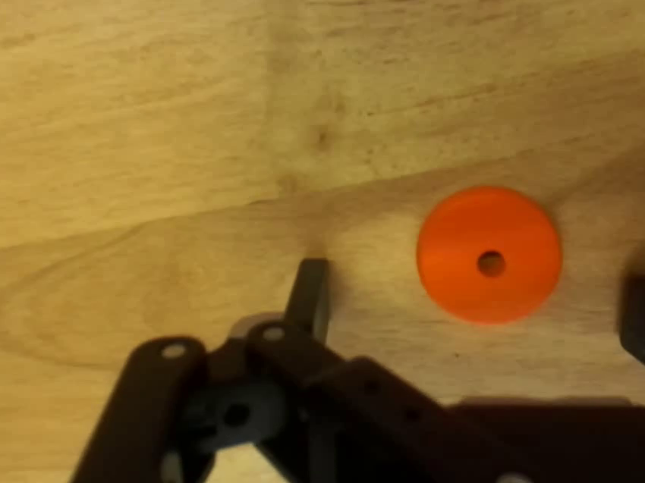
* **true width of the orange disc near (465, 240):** 0.036 m.
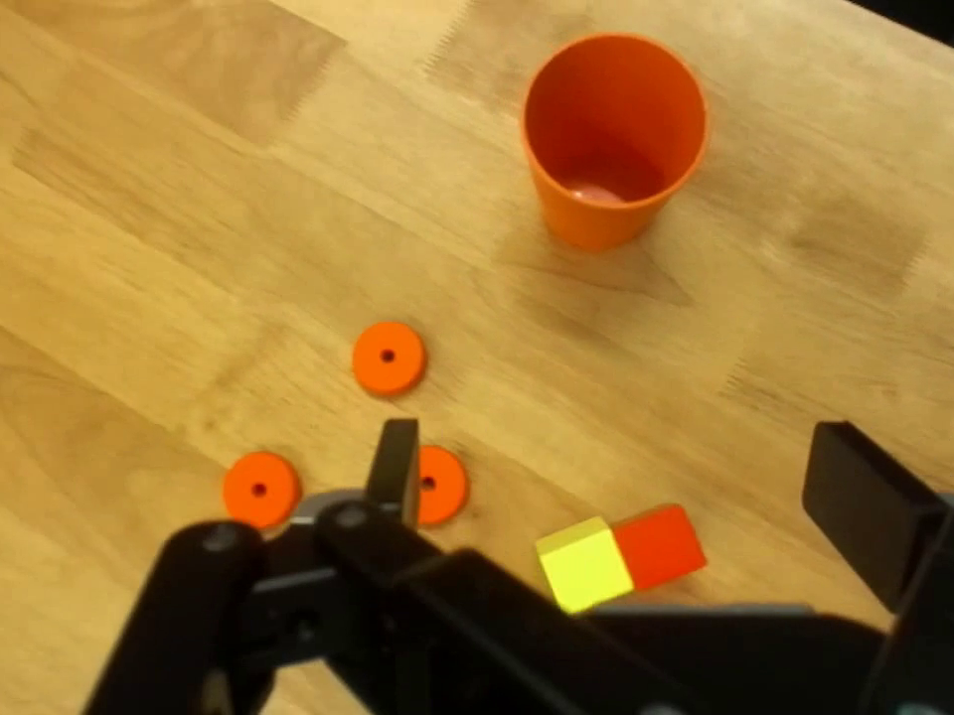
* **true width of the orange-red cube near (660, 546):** 0.033 m.
